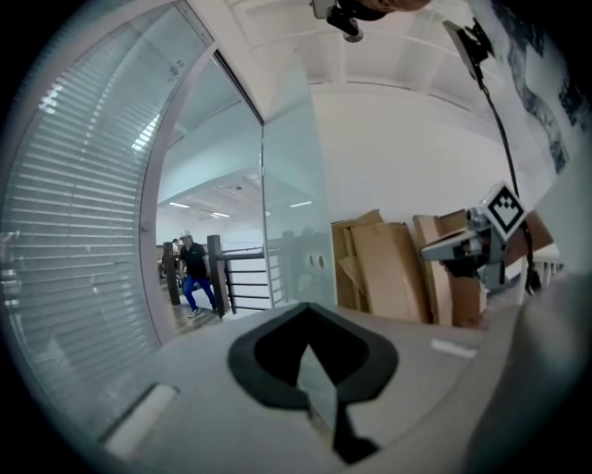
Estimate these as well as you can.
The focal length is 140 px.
**Question:** what depth is pixel x=194, y=324 at
**Answer:** Looks like 140 centimetres.

**Question:** What's the spatial distance between pixel x=345, y=201 and pixel x=214, y=122?
**Answer:** Around 259 centimetres.

**Question:** farther from camera: pixel x=214, y=122 or pixel x=386, y=142?
**Answer:** Pixel x=214, y=122 is farther.

